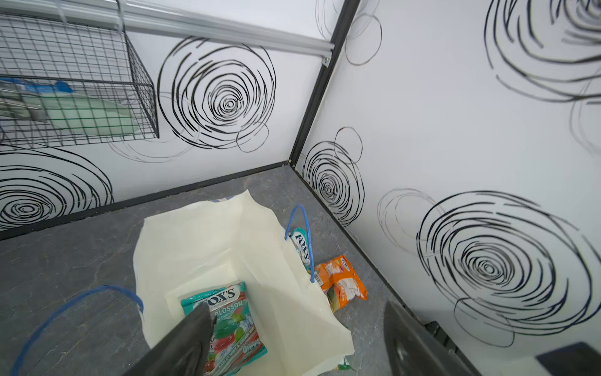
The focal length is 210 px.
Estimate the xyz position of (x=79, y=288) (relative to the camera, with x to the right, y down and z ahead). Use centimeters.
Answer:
(-44.6, 18.3, 42.4)

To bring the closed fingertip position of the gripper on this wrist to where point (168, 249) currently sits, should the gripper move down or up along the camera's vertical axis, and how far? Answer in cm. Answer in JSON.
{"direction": "down", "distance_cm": 3.6}

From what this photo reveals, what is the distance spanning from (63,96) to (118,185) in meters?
0.354

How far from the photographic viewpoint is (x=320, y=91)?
732 mm

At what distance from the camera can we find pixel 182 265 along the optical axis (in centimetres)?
40.9

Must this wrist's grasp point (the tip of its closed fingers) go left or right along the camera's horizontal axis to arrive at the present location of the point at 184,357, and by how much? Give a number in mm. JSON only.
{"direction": "left", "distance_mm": 39}

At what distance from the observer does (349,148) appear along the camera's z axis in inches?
28.26

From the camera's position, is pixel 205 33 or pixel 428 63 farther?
pixel 428 63

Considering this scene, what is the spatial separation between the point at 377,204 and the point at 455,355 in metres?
0.437

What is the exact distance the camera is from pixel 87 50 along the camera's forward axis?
1.124 ft

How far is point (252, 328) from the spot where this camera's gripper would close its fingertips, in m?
0.431

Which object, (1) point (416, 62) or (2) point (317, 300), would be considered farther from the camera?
(1) point (416, 62)

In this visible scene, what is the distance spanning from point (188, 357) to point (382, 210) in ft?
2.227

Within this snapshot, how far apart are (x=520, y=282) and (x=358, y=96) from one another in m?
0.584

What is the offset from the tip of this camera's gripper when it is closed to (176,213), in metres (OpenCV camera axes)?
(-0.173, -0.021, 0.203)

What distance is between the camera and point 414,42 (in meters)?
0.503

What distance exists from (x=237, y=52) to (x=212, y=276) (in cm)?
51.3

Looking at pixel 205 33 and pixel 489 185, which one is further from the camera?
pixel 489 185

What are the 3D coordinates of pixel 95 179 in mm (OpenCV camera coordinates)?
(-502, -28, 517)

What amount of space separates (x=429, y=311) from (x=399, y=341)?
726 millimetres

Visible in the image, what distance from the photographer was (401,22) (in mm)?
514

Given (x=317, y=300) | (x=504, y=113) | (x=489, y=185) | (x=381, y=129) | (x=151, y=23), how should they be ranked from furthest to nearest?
1. (x=381, y=129)
2. (x=489, y=185)
3. (x=504, y=113)
4. (x=151, y=23)
5. (x=317, y=300)

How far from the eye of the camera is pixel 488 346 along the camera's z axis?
540 mm

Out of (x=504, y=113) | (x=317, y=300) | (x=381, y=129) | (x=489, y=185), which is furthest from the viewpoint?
(x=381, y=129)

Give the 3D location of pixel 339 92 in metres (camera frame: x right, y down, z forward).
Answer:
(0.135, -0.307, 0.698)

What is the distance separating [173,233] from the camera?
1.039 feet

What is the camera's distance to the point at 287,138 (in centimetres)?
84.1
